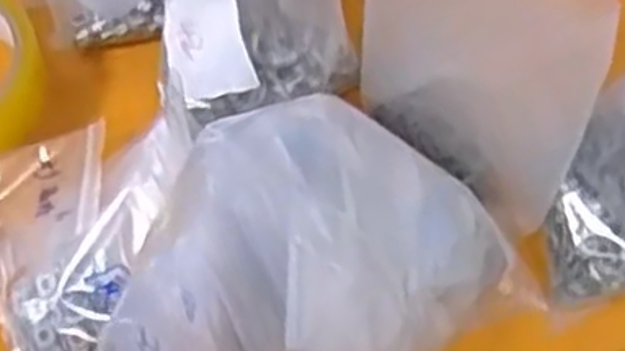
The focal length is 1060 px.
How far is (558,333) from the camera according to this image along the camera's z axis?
0.597 metres

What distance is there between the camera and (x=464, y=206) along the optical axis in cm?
57.4

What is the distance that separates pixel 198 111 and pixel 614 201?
0.789ft

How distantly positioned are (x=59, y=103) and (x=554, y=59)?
28.6 cm

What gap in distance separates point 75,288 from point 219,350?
0.090 m

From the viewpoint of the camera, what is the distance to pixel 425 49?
555mm

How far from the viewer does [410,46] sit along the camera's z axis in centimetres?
56.3

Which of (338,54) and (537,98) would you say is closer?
(537,98)

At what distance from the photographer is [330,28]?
58.2 cm

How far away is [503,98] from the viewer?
1.798 ft

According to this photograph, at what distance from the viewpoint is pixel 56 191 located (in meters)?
0.577

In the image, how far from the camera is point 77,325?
55.1cm

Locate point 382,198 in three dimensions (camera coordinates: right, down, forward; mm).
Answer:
(35, 12, 534)

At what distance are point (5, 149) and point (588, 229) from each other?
1.081 ft

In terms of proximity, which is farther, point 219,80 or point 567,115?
point 219,80

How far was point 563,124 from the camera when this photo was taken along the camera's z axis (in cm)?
54.1

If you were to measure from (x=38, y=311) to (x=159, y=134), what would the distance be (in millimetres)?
112

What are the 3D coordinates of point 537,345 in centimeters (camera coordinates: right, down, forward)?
(12.6, 9.5, 59.5)

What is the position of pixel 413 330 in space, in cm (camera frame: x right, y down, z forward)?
(5.0, 7.7, 52.7)

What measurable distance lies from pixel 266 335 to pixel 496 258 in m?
0.144
